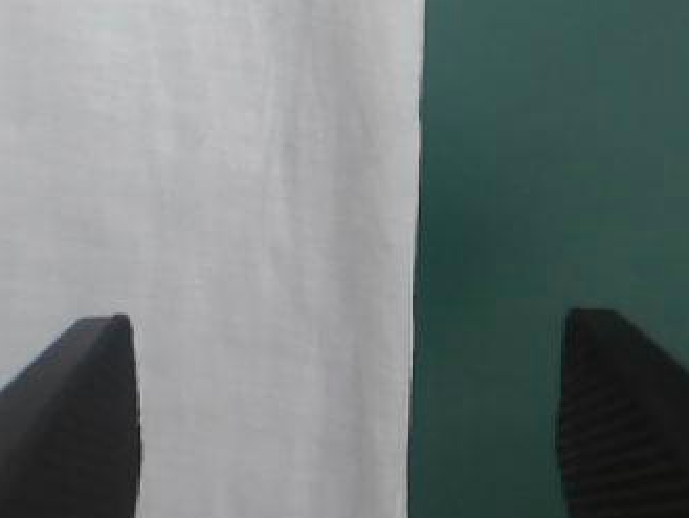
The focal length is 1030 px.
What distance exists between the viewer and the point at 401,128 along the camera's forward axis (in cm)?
20.7

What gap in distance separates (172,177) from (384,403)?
62 mm

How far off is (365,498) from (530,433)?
0.037 m

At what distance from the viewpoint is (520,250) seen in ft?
0.712

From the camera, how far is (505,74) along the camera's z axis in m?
0.211

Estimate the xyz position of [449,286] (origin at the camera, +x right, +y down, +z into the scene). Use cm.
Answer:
(2.2, 0.5, 21.8)

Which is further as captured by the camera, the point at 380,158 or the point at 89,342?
the point at 380,158

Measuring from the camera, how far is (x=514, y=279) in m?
0.218

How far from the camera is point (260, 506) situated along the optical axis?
21.5 cm

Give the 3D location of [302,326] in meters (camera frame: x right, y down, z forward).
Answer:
(-0.008, 0.013, 0.208)

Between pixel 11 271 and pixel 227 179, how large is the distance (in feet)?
0.150

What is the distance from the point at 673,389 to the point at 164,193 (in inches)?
4.90

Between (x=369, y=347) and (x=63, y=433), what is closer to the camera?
(x=63, y=433)

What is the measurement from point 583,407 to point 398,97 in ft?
0.344

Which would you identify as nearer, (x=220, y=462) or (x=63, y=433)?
(x=63, y=433)

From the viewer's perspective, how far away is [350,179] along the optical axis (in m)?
0.206

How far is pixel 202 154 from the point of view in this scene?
7.98 inches

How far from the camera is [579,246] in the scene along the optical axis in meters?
0.217

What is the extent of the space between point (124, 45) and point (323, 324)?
0.068 m

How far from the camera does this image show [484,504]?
225 mm

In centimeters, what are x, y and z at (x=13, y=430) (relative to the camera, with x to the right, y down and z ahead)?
(-2.9, 1.5, 9.4)
